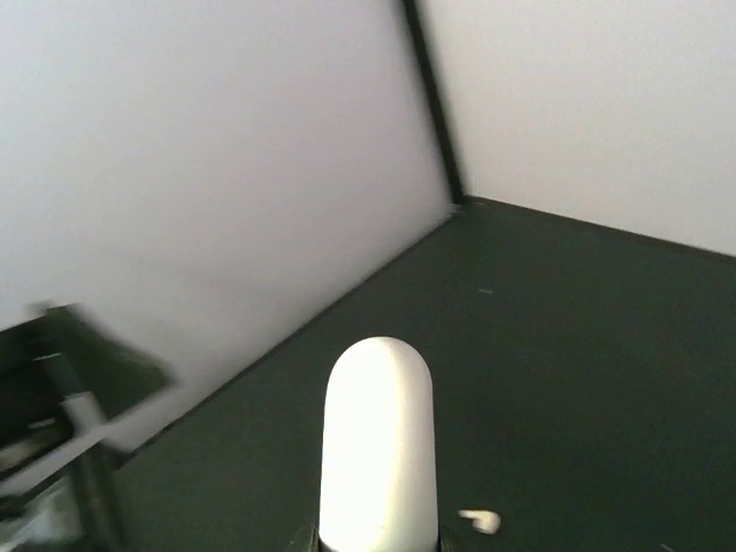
[request] From where this photo was taken, how far away is point [560, 225] in meters?
[reply] 0.759 metres
[request] From the camera, how far is point [549, 183] in meters?
[reply] 0.760 metres
[request] How much farther from the camera is point [331, 168] than point [45, 184] in meters?
[reply] 0.222 metres
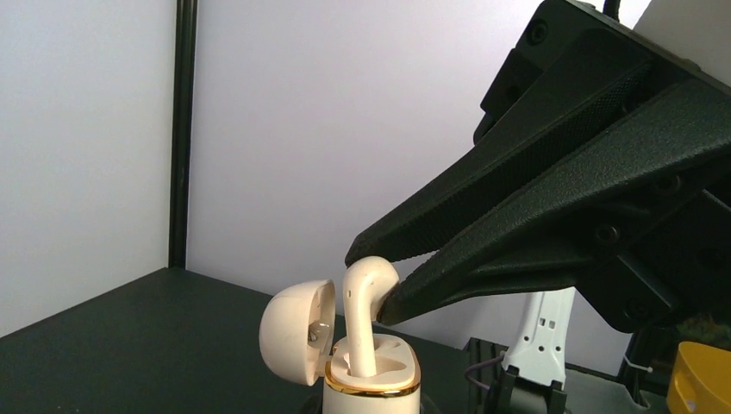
[request] From where this photo was taken, how far away is point [672, 297] in meters?
[reply] 0.108 metres
[request] From the camera, how far is point [467, 198] in meters?
[reply] 0.097 metres
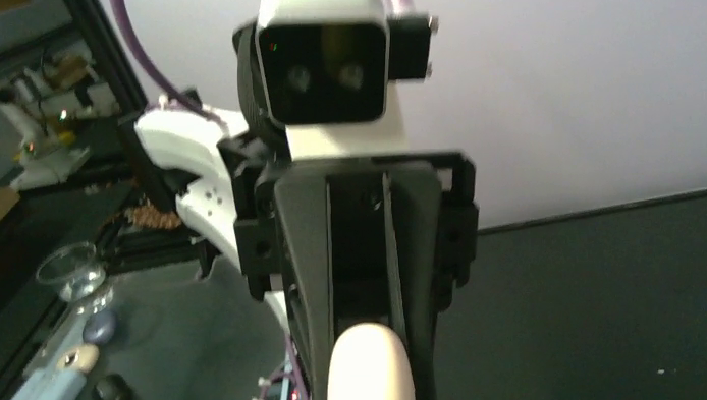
[request] From where this photo was taken, how far away is point [606, 278] in meters?
[reply] 0.589 metres
[request] From the camera, how far is point [586, 77] in meters?
[reply] 0.628 metres
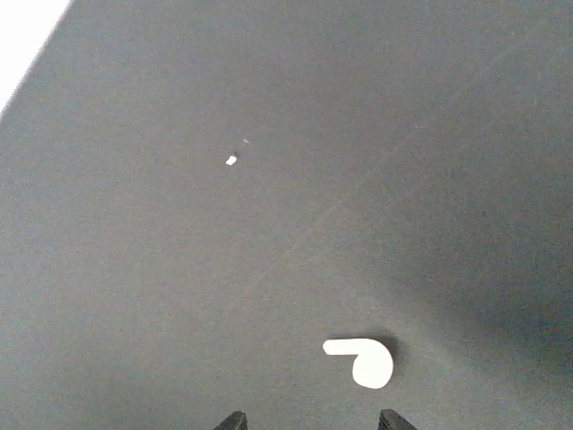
[request] From where this photo was taken, how far away is point [289, 316] in meters?
[reply] 0.188 metres
[request] From the camera, how far is point [153, 401] in meters?
[reply] 0.213 metres
